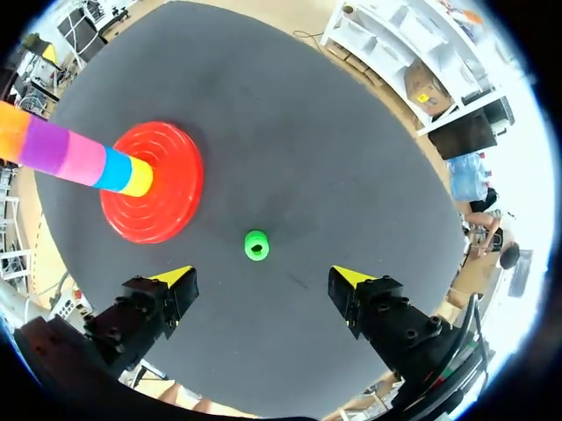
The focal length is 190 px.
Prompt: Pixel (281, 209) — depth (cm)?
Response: The camera is 23.6 cm from pixel (281, 209).

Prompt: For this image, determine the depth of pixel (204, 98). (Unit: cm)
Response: Around 23.3 cm.

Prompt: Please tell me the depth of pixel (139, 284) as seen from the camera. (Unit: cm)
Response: The depth is 6.6 cm.

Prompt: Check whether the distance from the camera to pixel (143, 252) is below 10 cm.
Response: no

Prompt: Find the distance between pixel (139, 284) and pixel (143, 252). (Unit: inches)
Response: Roughly 7.5 in.

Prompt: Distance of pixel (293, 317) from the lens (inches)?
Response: 9.0 in from the camera.

